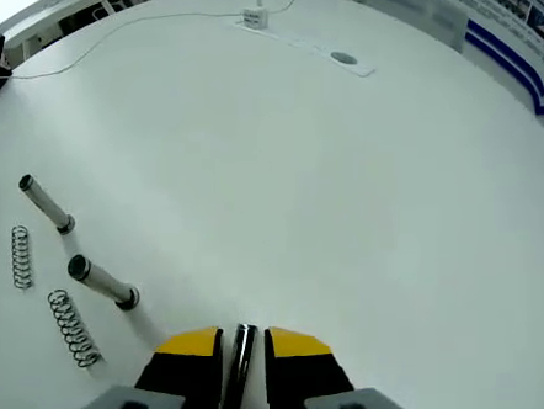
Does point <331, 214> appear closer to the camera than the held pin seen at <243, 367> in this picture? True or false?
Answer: False.
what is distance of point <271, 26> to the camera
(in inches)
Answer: Point <271, 26> is at a depth of 15.3 inches.
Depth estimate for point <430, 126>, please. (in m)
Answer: Measured from the camera, point <430, 126> is 0.264 metres away.
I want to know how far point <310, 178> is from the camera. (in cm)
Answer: The camera is separated from point <310, 178> by 19.8 centimetres.
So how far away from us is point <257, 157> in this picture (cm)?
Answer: The distance between the lens and point <257, 157> is 20.5 centimetres.
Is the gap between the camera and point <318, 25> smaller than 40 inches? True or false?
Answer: True.
